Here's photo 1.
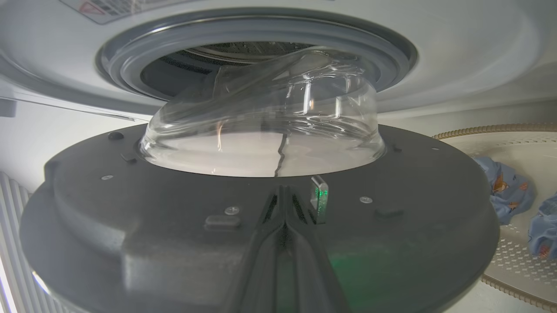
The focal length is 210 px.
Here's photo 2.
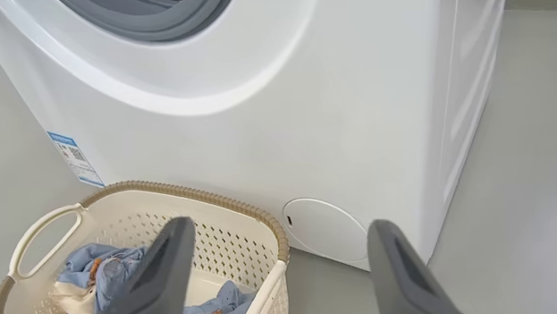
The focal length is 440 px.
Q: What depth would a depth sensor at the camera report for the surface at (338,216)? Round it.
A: Around 46cm.
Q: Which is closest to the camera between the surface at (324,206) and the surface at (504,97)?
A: The surface at (324,206).
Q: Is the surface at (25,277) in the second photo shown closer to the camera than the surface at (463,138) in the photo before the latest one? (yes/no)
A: No.
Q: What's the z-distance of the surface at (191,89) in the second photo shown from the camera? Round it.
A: Around 47cm.
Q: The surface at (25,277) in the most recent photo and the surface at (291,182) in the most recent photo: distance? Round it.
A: Around 30cm.
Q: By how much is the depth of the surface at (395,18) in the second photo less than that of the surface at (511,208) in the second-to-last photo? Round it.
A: 5cm.
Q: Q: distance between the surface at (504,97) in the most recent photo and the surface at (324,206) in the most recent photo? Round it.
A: Around 44cm.
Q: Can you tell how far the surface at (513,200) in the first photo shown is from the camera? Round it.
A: Around 34cm.
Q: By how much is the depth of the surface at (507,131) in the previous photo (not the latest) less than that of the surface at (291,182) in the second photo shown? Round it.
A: 18cm.
